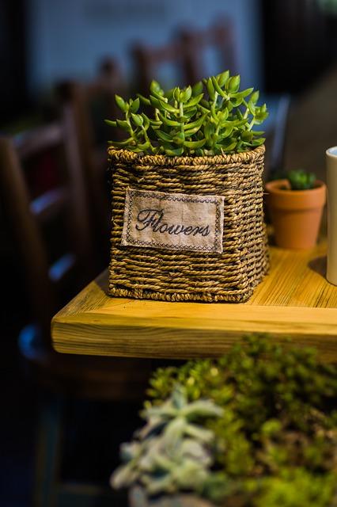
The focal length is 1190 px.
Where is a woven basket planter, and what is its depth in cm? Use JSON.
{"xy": [192, 264], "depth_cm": 107.1}
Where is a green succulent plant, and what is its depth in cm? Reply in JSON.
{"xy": [192, 118], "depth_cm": 108.0}
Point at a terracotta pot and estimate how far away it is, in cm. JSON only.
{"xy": [295, 213], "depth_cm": 121.2}
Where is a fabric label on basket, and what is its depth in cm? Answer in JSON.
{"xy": [173, 221], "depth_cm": 106.5}
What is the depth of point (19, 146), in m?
1.60
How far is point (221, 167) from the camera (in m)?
1.04
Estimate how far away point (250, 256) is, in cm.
109.2
